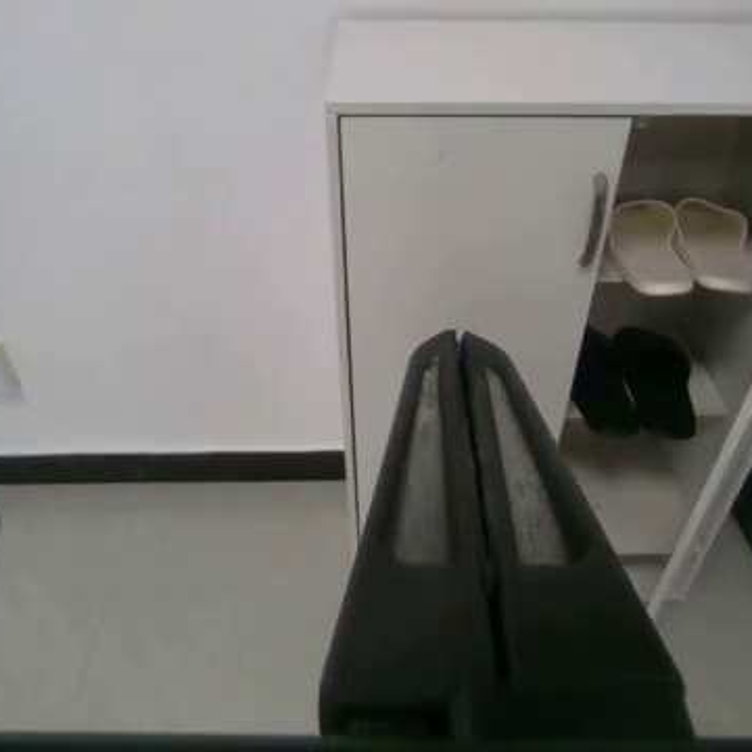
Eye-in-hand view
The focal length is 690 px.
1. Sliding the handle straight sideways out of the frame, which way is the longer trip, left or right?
Left
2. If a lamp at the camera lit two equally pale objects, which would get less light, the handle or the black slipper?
The black slipper
